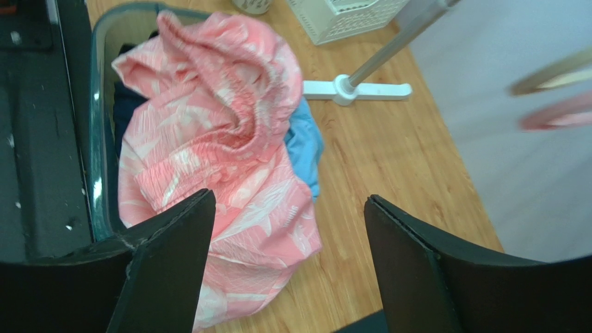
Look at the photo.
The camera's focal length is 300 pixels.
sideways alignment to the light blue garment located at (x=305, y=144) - right by 0.7 inches
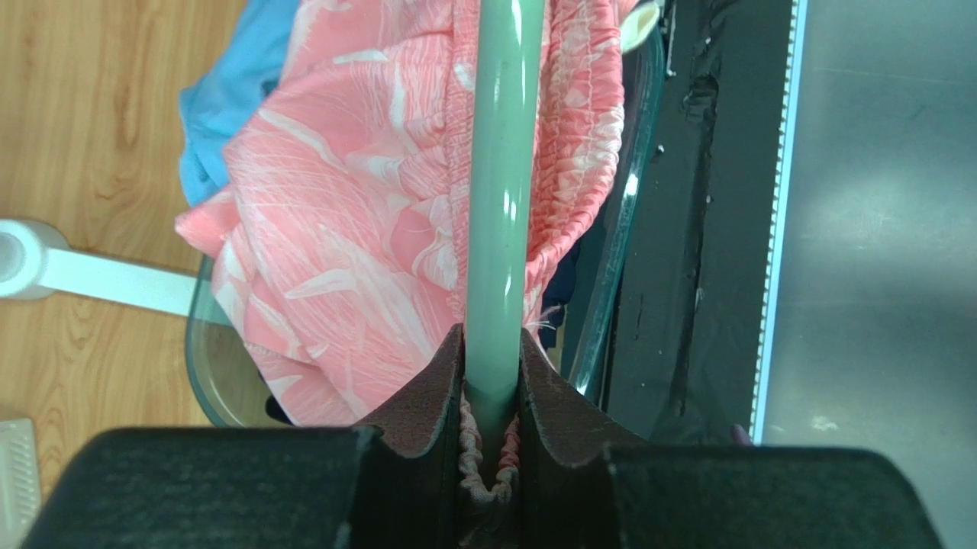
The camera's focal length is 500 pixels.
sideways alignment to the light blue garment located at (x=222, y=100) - left by 6.3 inches
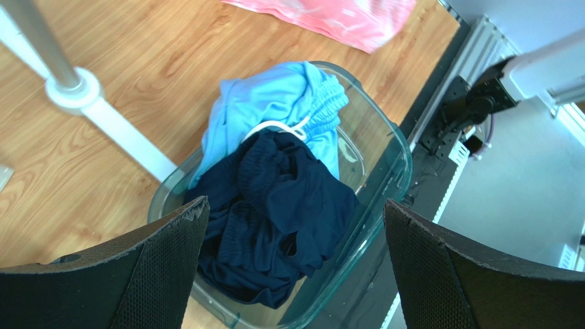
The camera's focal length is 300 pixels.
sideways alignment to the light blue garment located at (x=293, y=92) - left by 0.2 inches
